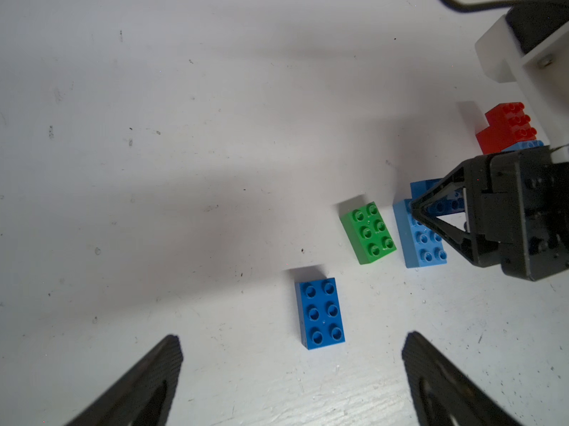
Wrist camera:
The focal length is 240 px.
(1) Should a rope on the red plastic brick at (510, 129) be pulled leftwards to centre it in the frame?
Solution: Yes.
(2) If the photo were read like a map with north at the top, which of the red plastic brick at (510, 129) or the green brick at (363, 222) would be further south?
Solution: The green brick.
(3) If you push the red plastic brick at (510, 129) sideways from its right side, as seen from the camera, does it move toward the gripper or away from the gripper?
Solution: Toward the gripper.
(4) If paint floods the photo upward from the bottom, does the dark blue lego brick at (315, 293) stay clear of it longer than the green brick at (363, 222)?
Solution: No.
